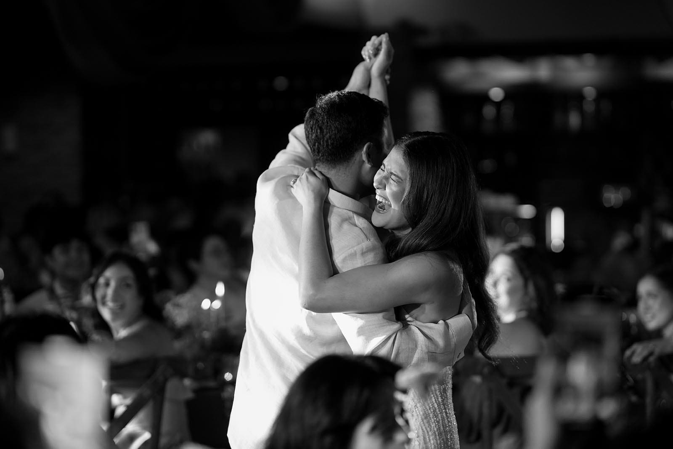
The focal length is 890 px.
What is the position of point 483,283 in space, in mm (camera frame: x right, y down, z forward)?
(373, 150, 2262)

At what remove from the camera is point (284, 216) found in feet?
7.29

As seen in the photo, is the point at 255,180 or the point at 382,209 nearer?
the point at 382,209

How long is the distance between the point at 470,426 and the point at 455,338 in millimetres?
1934

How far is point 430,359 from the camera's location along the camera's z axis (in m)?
2.08

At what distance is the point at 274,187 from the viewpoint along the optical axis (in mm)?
2268

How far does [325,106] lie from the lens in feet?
7.20

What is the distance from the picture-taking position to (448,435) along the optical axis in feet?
7.11

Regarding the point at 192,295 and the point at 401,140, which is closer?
the point at 401,140

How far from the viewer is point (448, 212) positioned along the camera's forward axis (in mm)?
2104

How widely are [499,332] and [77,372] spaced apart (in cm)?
111

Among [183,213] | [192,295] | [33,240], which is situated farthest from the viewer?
[183,213]

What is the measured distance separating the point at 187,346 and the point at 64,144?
6.75 meters

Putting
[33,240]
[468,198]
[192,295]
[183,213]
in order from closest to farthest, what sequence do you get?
1. [468,198]
2. [192,295]
3. [33,240]
4. [183,213]

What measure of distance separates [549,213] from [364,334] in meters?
10.0

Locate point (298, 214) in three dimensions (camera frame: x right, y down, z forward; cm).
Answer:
(-10, -2, 222)

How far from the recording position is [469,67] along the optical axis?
37.6 ft

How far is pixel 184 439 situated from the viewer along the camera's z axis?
11.6ft

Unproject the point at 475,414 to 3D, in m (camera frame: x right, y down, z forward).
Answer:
(0.60, 0.82, 3.85)

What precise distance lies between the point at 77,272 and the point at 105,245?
58.5 inches

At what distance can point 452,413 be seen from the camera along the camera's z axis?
2.21m

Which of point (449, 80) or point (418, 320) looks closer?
point (418, 320)

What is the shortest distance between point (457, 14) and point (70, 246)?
19.9 feet
